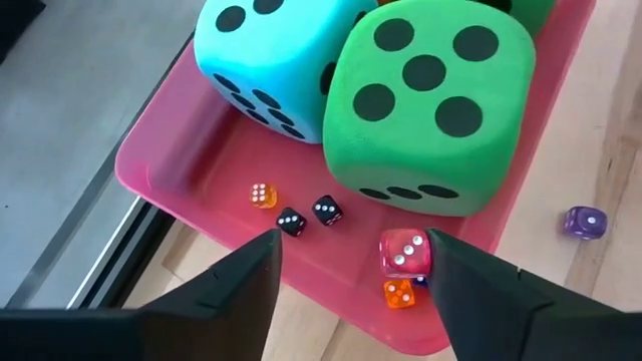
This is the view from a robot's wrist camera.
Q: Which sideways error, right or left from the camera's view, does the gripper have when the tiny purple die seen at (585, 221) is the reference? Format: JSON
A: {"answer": "left"}
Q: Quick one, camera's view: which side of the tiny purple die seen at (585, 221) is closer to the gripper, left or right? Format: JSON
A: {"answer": "left"}
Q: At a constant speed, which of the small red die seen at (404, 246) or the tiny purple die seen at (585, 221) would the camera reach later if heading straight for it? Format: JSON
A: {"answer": "the tiny purple die"}
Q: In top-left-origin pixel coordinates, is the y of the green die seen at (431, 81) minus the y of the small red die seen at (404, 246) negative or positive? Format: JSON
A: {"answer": "negative"}
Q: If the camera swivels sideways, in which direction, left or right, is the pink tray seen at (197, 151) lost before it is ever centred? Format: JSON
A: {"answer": "right"}
